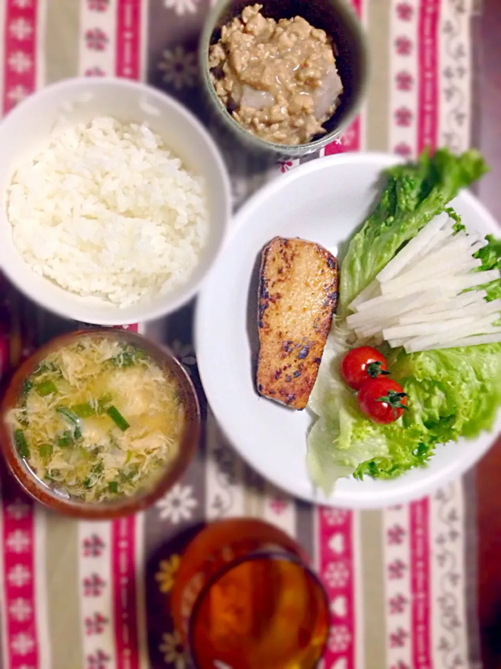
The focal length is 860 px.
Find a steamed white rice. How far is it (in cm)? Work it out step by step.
Location: (109, 213)
Endpoints: (13, 179), (204, 245)
Size in the image = sqrt((204 - 13)**2 + (245 - 179)**2) = 202 px
Real size ~ 11.4 cm
Distance = focal length * real size / size in the image = 860 * 11.4 / 202 = 48.5 cm
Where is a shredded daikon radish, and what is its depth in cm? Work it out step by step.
Location: (433, 270)
Endpoints: (381, 286), (479, 260)
Size in the image = sqrt((479 - 381)**2 + (286 - 260)**2) = 101 px
Real size ~ 6.3 cm
Distance = focal length * real size / size in the image = 860 * 6.3 / 101 = 53.6 cm
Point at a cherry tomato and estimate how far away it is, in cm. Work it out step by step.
Location: (362, 366)
Endpoints: (342, 376), (383, 356)
Size in the image = sqrt((383 - 342)**2 + (376 - 356)**2) = 46 px
Real size ~ 2.8 cm
Distance = focal length * real size / size in the image = 860 * 2.8 / 46 = 52.3 cm
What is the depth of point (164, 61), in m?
0.533
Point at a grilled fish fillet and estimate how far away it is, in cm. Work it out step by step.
Location: (293, 317)
Endpoints: (285, 403), (301, 239)
Size in the image = sqrt((301 - 285)**2 + (403 - 239)**2) = 165 px
Real size ~ 9.9 cm
Distance = focal length * real size / size in the image = 860 * 9.9 / 165 = 51.6 cm
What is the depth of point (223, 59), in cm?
48.9
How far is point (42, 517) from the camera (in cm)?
53.6
